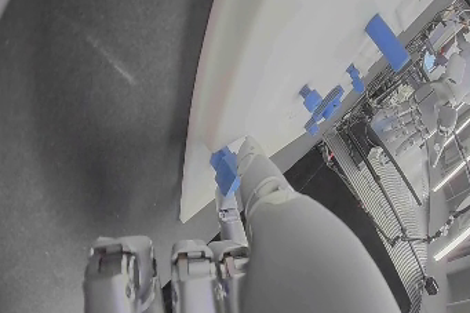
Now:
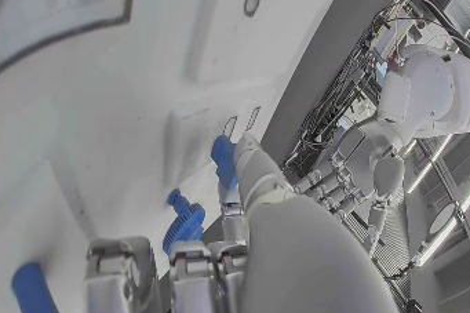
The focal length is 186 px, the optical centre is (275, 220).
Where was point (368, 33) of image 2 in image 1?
[429, 25]
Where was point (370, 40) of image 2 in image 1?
[429, 31]
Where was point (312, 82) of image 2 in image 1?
hidden
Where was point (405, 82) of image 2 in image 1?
[462, 60]
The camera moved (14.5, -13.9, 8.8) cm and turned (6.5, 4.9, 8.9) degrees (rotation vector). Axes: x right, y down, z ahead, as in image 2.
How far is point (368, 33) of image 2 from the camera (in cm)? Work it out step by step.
In image 1: (429, 25)
Lens distortion: too large to triangulate
Depth ≈ 39.7 cm
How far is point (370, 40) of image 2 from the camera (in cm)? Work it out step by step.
In image 1: (429, 31)
Lens distortion: too large to triangulate
Depth ≈ 41.2 cm
